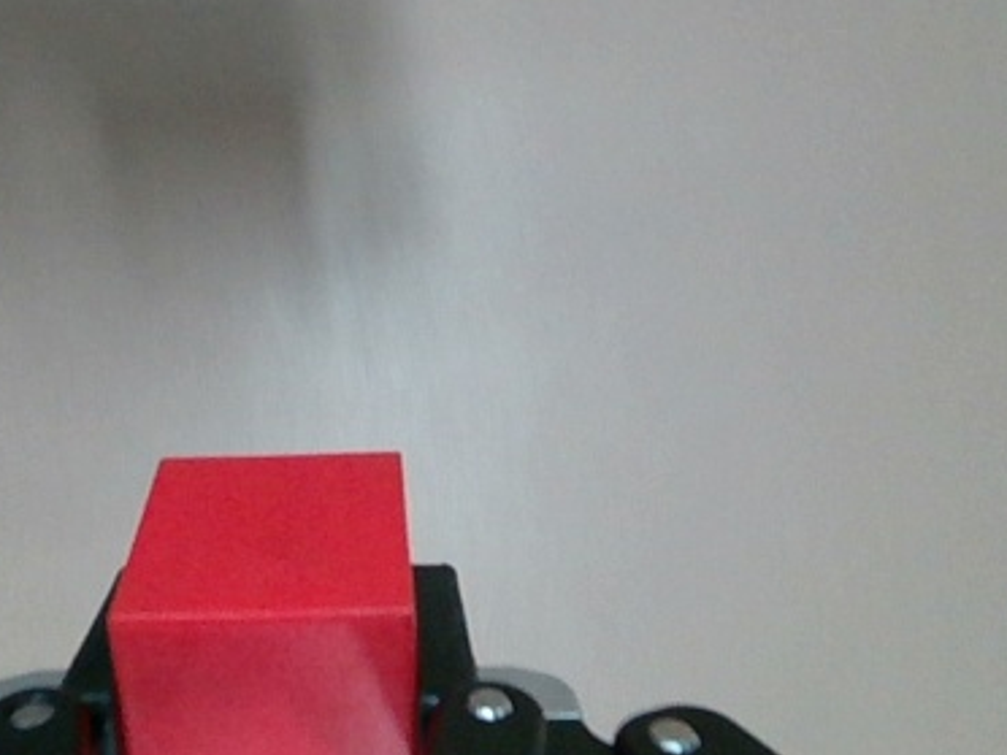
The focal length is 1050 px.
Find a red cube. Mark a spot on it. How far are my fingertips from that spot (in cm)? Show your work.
Where the fingertips would meet: at (287, 621), depth ≈ 16.4 cm
Red cube: at (263, 645), depth ≈ 11.7 cm
Ahead = object depth - fingertip depth = 11.7 - 16.4 = -4.7 cm
Right of the fingertips ≈ 0.1 cm
Down from the fingertips ≈ -1.4 cm
Distance = √(ahead² + right² + down²) = √((-4.7)² + 0.1² + (-1.4)²) = 4.9 cm
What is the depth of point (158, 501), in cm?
14.0
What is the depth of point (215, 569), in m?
0.125
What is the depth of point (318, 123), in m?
0.278
